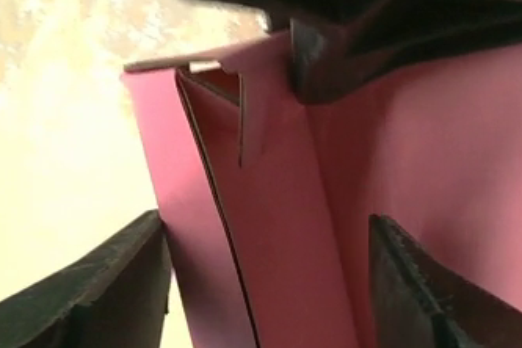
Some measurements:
camera to the paper box near 262,261 distance pls
Answer in centimeters. No need to be exact.
The camera is 16 cm from the paper box near 262,261.
